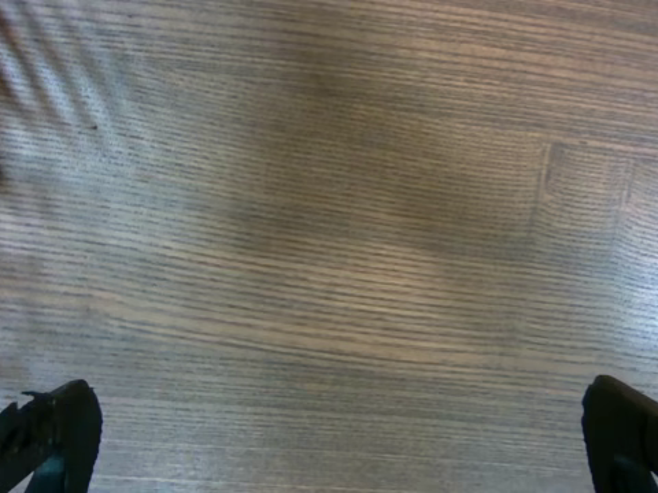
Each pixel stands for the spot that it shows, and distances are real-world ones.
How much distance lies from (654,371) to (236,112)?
20.2 cm

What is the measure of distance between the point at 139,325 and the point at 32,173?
0.067 meters

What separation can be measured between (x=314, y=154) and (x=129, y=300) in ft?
0.292

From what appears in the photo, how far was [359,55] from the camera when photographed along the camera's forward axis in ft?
0.551

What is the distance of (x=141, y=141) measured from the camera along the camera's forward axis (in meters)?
0.167

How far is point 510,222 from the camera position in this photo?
0.572 ft

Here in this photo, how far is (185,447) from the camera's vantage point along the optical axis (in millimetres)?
175

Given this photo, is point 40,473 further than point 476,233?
No

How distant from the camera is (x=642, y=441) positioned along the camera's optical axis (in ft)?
0.214

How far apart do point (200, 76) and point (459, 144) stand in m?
0.101

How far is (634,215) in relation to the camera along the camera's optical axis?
0.577ft

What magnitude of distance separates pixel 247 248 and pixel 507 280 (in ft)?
0.341

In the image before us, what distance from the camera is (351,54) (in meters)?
0.168

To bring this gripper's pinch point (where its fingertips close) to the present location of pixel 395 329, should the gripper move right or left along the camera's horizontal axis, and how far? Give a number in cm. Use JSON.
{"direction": "right", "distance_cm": 2.2}

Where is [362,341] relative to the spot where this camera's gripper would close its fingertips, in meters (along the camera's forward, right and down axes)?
(0.080, 0.009, 0.004)

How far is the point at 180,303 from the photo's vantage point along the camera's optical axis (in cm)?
17.1

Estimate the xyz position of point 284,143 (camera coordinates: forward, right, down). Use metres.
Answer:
(0.169, -0.017, -0.039)

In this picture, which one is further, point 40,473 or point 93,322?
point 93,322

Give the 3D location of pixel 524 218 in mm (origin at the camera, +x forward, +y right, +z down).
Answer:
(174, 78, -11)

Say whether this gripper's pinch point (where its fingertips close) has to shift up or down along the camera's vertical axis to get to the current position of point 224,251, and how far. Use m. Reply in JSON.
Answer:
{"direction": "up", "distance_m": 0.032}

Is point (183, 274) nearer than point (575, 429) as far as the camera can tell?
No

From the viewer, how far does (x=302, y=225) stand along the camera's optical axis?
0.171 metres

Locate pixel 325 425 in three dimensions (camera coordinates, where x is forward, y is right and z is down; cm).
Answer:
(17.7, -0.1, 7.1)

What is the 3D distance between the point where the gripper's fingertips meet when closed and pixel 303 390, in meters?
0.085

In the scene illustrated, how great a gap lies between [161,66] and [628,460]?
7.00 inches
